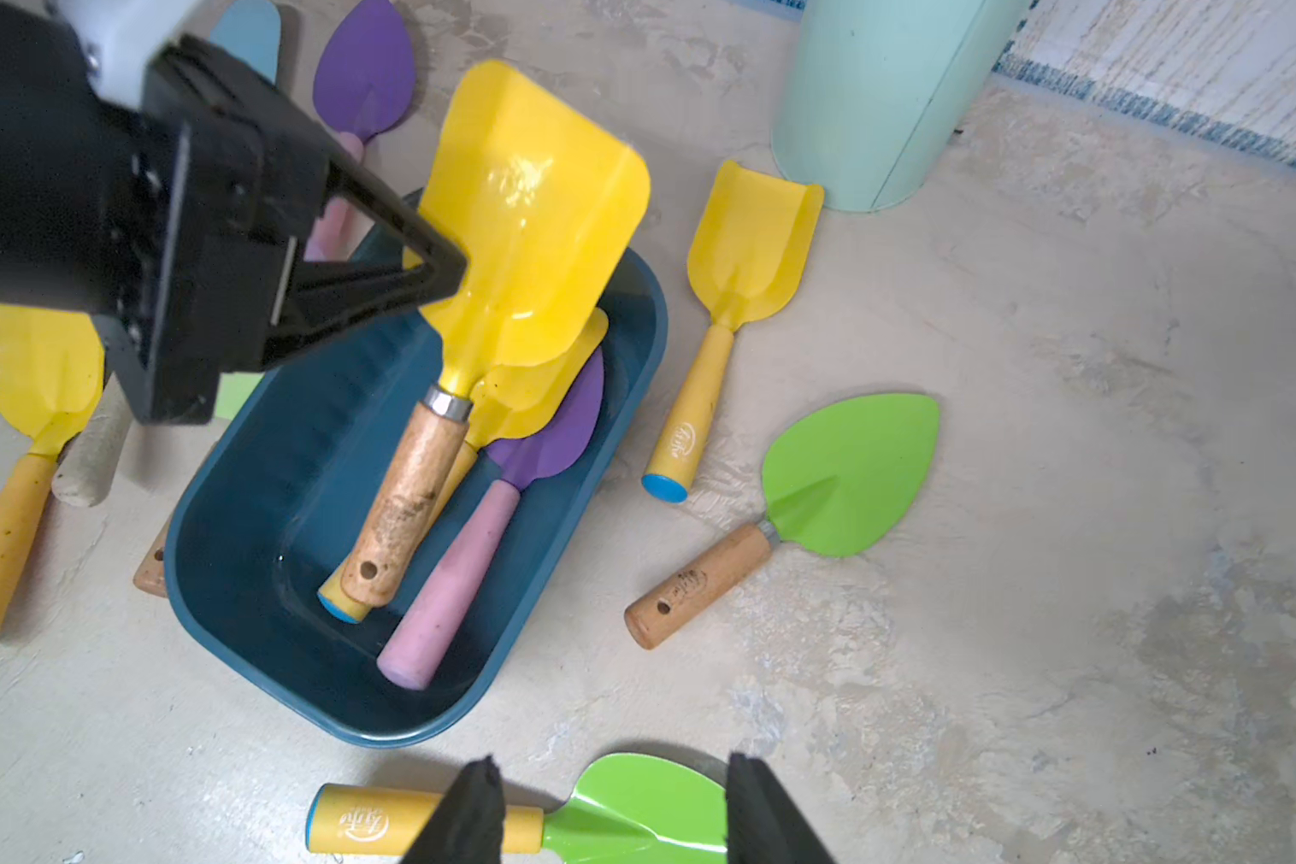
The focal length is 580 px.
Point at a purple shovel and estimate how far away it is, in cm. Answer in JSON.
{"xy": [532, 458], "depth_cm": 32.4}
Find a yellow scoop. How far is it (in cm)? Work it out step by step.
Position in the image: (538, 187)
Edges: (393, 596), (566, 105)
Apparent size = sqrt((566 - 393)**2 + (596 - 105)**2) = 521 px
True size ~ 18.9 cm
Depth = focal length * true size / apparent size = 580 * 18.9 / 521 = 21.0 cm
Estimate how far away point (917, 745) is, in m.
0.289
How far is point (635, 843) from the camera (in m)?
0.276
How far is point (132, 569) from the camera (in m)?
0.326
